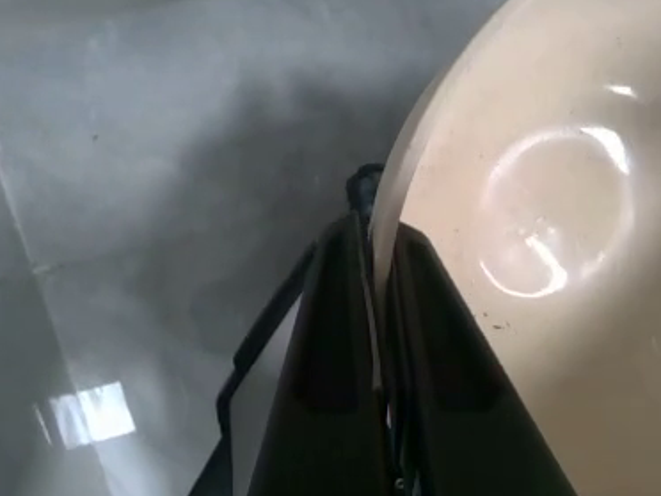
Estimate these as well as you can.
<question>I'm trying to figure out if the point at [390, 50] or the round cream bowl @ [617, 242] is closer to the camera. Which? Answer in a sentence.</question>
<answer>The round cream bowl @ [617, 242] sits closer.</answer>
<question>30 centimeters — is the point at [624, 480] closer than that to the camera? Write 1 for yes and 0 for no.</question>
<answer>1</answer>
<question>Distance from camera: which is greater, the point at [528, 228] or the point at [294, 61]? Answer in a sentence.</question>
<answer>The point at [294, 61], it's more distant.</answer>
<question>At what distance from the camera does the point at [180, 418] appear? Tell me briefly.</question>
<answer>69.7 centimeters from the camera.</answer>
<question>Find the distance between the point at [224, 162] and the camera. Answer in a sentence.</question>
<answer>Its depth is about 63.6 centimeters.</answer>
<question>Give me the depth of the point at [38, 274]. Answer in a sentence.</question>
<answer>I'd estimate 64.8 centimeters.</answer>
